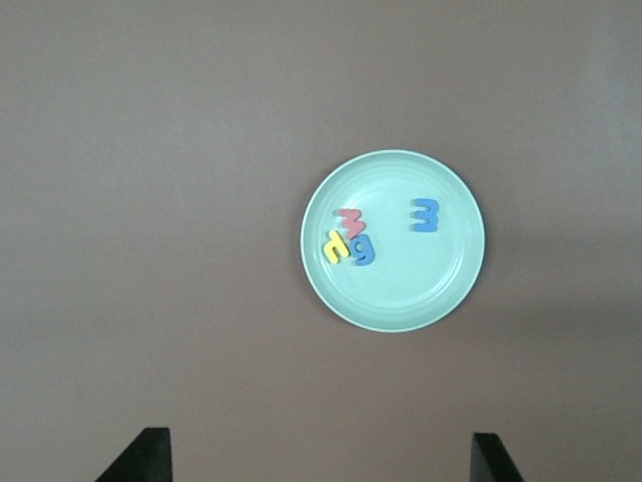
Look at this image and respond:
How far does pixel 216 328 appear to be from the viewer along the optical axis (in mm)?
610

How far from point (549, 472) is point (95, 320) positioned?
1.893ft

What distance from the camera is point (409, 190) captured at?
22.31 inches

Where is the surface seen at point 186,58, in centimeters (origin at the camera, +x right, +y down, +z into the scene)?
(-14.8, -20.1, 58.3)

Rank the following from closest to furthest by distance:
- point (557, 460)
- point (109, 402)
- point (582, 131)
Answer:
1. point (582, 131)
2. point (557, 460)
3. point (109, 402)

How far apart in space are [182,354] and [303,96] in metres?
0.333

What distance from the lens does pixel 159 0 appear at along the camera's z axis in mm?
580

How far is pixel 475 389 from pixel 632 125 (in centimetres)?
34.4

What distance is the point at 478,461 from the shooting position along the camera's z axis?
0.136 meters

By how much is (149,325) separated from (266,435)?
0.193 meters

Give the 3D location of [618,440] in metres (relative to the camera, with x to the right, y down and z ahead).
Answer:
(0.356, 0.238, 0.573)

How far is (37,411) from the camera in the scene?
2.106ft

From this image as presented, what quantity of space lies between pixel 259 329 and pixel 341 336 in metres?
0.097

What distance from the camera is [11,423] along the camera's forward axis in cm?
64.7

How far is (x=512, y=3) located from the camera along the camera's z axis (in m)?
0.543

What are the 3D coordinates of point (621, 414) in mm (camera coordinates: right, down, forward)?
(357, 205, 570)

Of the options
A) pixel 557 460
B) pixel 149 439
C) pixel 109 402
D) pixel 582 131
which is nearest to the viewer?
pixel 149 439

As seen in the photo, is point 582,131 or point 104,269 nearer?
point 582,131

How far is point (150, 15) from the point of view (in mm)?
583

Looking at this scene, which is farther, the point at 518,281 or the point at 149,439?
the point at 518,281

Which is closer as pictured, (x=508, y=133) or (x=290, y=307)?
(x=508, y=133)

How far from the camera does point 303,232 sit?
560 mm

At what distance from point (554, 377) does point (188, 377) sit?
436 mm
